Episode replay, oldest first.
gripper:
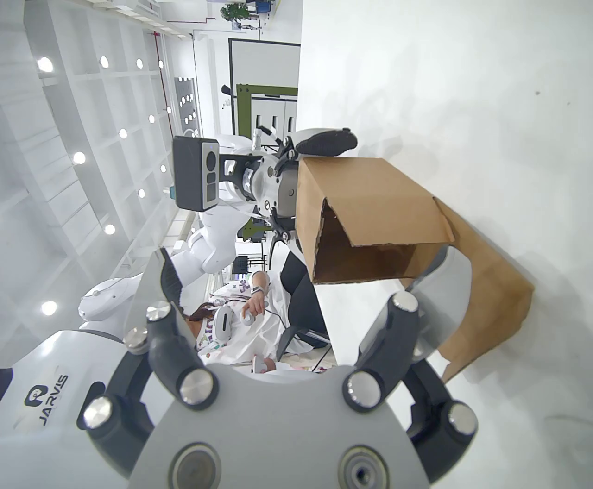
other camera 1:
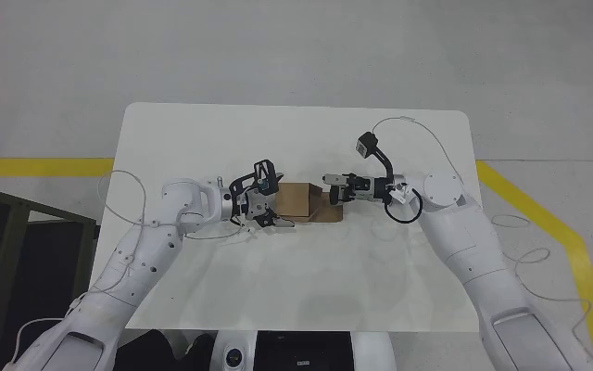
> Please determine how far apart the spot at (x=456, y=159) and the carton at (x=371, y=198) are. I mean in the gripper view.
5.5cm.
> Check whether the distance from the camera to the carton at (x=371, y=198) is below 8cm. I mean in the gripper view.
No.
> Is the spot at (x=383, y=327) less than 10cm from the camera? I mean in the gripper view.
Yes.
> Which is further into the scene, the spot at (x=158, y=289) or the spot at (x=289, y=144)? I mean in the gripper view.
The spot at (x=289, y=144).
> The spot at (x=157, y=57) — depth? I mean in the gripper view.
568.3cm.
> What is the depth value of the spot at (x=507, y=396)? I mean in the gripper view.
10.0cm.
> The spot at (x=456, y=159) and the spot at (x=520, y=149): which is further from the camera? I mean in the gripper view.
The spot at (x=456, y=159).
